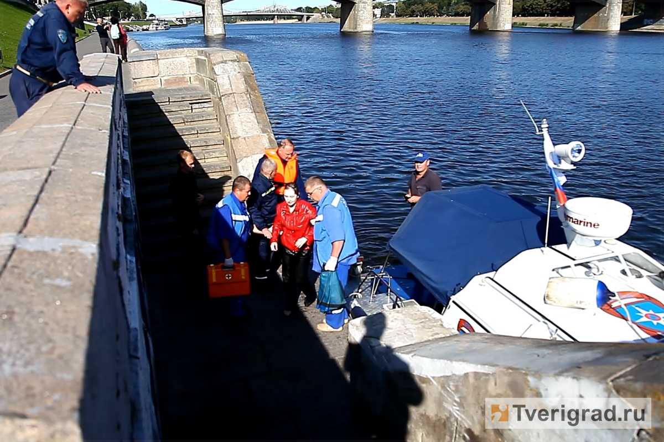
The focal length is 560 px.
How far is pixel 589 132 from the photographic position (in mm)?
19875

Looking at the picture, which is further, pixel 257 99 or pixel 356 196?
pixel 356 196

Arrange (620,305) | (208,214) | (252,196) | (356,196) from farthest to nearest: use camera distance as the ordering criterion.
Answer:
(356,196) > (208,214) > (252,196) > (620,305)

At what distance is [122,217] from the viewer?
11.6ft

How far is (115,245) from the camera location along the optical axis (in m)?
2.56

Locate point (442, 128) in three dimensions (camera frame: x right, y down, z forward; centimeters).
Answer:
(412, -344, 2097)

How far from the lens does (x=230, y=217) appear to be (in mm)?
5621

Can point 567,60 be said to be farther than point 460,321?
Yes

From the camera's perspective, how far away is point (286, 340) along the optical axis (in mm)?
5570

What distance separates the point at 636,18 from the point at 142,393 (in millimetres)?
83449

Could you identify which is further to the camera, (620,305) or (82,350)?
(620,305)

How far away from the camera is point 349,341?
14.5 ft

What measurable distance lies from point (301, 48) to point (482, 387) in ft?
177

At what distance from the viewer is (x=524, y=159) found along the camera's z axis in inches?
677

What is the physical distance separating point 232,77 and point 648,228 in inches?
375

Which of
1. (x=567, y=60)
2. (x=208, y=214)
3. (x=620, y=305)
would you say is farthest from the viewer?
(x=567, y=60)

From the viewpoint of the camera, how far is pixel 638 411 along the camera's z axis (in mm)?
2271

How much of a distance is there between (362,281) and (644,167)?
12607mm

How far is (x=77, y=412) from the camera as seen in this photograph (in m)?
1.18

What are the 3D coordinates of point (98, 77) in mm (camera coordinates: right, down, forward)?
(-2564, -1581, 6195)

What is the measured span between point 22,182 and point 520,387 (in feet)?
7.87

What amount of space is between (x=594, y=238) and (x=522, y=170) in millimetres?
11118

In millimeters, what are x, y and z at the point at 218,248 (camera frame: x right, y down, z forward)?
(-1146, 278, 5723)
